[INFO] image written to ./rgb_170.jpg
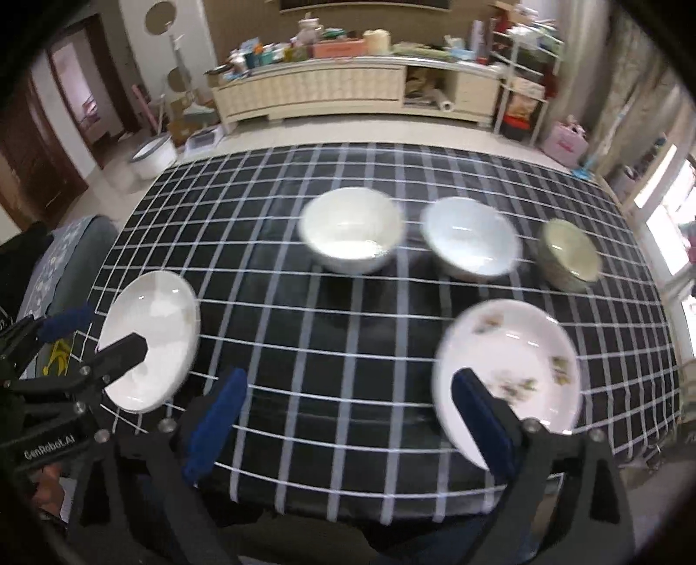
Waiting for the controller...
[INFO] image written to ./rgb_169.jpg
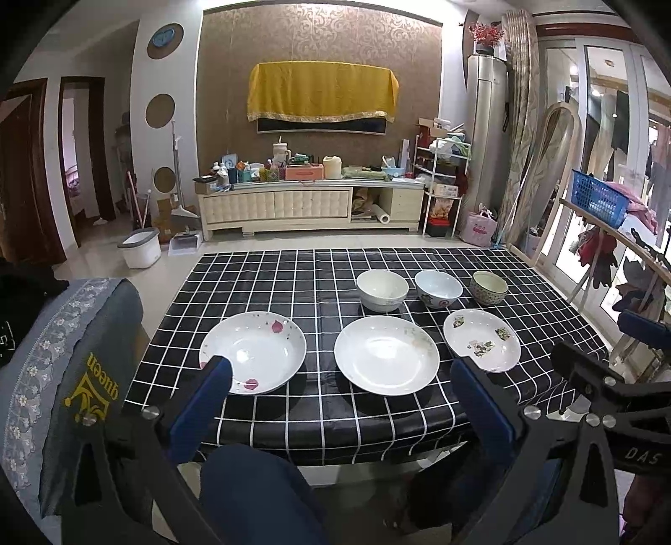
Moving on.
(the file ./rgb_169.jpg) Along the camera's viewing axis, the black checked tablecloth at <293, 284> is 62.4 cm out.
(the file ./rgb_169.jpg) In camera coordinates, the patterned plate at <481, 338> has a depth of 47.5 cm.
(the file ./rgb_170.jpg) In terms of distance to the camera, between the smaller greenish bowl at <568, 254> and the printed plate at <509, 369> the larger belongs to the smaller greenish bowl.
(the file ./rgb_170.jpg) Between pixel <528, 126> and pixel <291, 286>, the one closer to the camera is pixel <291, 286>.
